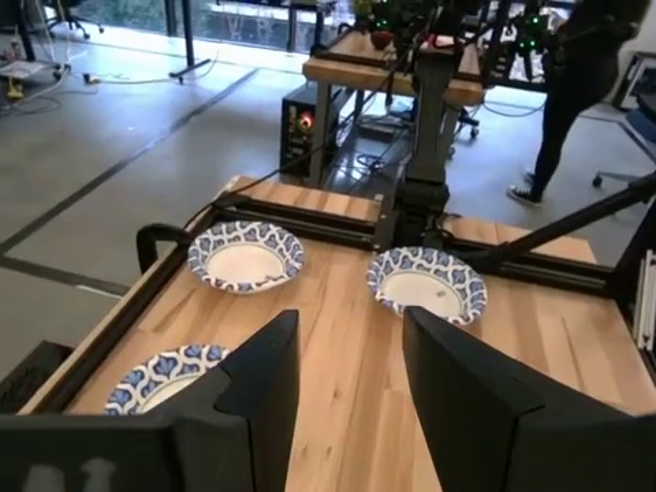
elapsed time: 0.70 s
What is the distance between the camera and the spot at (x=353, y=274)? Roughly 0.766 m.
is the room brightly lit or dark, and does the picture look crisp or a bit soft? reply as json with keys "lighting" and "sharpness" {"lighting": "bright", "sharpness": "a bit soft"}
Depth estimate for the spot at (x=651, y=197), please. That's 0.729 m.
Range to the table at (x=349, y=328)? Depth: 0.657 m.
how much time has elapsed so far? 0.70 s
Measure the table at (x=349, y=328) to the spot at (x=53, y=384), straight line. roughly 0.389 m
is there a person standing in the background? yes, near the top right
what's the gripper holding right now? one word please nothing
